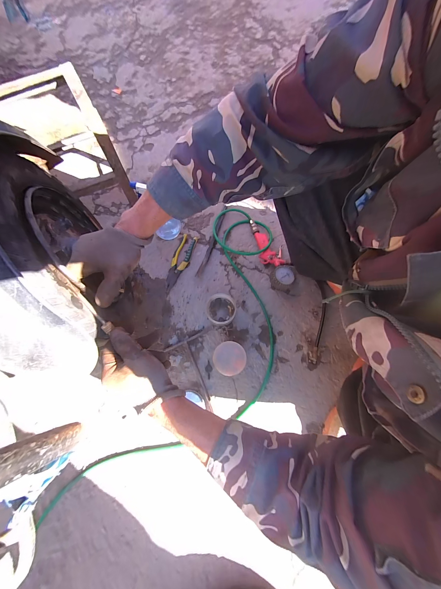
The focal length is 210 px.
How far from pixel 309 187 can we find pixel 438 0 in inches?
6.86

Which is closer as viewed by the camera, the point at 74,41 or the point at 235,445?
the point at 235,445

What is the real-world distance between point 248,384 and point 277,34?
155.3 cm

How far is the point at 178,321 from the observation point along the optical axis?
62.4 cm

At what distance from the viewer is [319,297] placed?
64.1 cm

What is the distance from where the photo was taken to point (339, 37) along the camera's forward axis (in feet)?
0.58

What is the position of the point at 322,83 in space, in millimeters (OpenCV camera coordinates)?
(92, -190, 194)

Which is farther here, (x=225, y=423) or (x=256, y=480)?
(x=225, y=423)

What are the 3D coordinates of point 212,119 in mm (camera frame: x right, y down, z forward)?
(-10, -224, 275)

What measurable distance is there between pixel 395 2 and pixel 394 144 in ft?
0.31

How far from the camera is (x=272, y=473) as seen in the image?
25.8 cm

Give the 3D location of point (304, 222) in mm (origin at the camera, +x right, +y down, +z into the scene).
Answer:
(143, -123, 364)

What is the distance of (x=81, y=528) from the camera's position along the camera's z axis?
0.48 m

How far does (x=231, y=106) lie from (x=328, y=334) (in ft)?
1.85

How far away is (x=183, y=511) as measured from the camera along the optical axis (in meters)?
0.52

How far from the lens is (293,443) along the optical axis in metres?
0.29

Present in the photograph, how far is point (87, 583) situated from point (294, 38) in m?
2.00

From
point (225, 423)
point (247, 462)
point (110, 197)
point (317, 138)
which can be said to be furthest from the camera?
point (110, 197)

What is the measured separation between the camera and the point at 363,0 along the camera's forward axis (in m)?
0.17

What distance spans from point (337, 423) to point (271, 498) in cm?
33.8

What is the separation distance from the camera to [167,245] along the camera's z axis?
2.283 ft

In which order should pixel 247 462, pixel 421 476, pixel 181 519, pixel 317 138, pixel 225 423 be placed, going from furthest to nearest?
1. pixel 181 519
2. pixel 225 423
3. pixel 247 462
4. pixel 317 138
5. pixel 421 476

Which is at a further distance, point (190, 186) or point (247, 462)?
point (190, 186)
